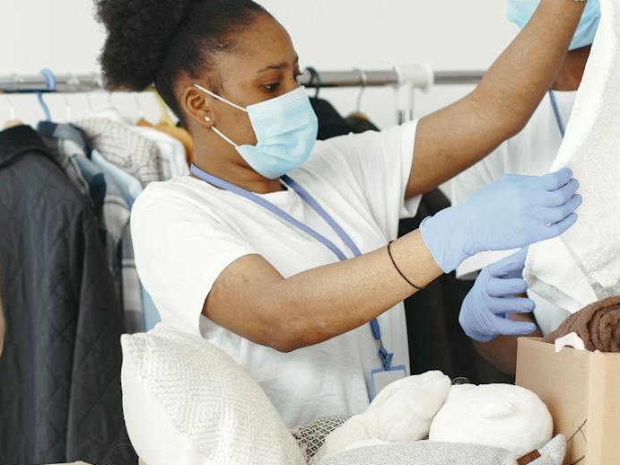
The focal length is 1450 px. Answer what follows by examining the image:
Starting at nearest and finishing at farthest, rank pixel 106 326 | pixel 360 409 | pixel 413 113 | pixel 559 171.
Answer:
1. pixel 559 171
2. pixel 360 409
3. pixel 106 326
4. pixel 413 113

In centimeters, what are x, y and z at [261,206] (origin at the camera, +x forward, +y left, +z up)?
(192, 6, 3)

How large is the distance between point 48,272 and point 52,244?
0.04 meters

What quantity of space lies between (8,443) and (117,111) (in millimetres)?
733

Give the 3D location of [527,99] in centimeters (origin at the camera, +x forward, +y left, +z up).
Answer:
(198, -29, 18)

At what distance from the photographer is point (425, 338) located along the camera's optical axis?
2.39 metres

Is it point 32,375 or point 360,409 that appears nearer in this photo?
point 360,409

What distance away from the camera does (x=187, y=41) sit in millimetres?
2015

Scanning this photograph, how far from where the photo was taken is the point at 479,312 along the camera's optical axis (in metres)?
1.70

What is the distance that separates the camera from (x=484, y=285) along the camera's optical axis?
167 centimetres

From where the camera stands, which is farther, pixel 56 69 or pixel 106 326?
pixel 56 69

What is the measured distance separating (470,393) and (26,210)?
1120 mm

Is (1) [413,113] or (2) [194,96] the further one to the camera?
(1) [413,113]

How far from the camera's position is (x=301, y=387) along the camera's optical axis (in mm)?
1836

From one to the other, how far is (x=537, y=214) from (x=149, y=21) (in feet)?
2.41

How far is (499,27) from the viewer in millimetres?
3584

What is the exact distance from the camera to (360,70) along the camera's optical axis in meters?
2.72

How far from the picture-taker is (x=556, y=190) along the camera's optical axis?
1.54 m

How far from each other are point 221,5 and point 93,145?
54cm

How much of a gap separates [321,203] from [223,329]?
23 centimetres

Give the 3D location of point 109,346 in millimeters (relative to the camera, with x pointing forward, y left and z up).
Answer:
(2271, 315, -179)

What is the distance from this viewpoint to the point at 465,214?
5.36 ft

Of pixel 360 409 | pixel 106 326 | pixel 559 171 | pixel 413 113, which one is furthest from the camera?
pixel 413 113
